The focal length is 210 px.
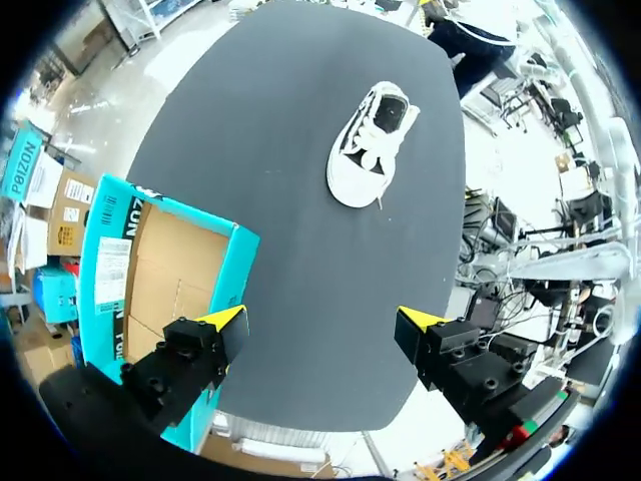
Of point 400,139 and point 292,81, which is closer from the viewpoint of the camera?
point 400,139

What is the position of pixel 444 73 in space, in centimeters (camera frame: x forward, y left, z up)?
(41.6, -36.7, 49.0)

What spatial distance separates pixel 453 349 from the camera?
63 mm

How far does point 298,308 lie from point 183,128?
400mm

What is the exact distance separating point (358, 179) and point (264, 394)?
400mm

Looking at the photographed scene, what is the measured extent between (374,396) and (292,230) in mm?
352

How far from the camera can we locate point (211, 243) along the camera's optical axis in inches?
11.92

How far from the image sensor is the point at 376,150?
0.905 feet

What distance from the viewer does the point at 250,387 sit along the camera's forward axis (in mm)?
291

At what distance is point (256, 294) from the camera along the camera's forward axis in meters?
0.308

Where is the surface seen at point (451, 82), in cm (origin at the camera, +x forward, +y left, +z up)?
(41.5, -38.1, 45.4)

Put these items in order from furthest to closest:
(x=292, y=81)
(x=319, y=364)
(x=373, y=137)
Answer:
1. (x=292, y=81)
2. (x=319, y=364)
3. (x=373, y=137)

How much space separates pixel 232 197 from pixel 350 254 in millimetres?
208

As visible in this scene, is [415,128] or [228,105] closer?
[228,105]

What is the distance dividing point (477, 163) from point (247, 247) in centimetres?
185.0

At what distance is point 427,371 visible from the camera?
0.226 ft

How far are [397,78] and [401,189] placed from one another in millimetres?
300

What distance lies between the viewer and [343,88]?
0.358 meters

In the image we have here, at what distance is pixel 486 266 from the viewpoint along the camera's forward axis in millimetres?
961

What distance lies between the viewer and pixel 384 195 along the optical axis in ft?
1.139

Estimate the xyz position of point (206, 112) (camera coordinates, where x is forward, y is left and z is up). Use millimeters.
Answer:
(319, 228, 243)

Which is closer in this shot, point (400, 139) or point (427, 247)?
point (400, 139)

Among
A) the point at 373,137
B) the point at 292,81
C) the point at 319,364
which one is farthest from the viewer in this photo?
the point at 292,81
